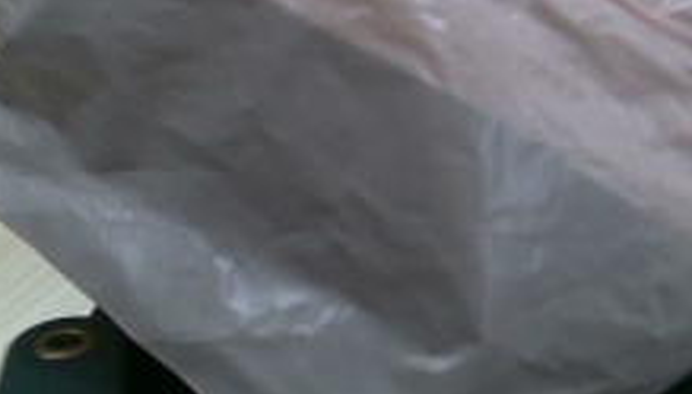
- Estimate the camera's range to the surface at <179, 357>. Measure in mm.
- 67 millimeters.
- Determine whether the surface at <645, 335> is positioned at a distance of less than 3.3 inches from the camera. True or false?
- True.
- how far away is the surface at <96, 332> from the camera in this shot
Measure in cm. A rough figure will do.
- 8 centimeters.
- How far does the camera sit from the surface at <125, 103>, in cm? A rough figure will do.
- 7 centimeters.
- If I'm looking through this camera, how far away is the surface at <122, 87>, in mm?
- 65 millimeters.
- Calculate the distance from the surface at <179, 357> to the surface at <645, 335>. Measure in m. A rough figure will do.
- 0.04 meters.
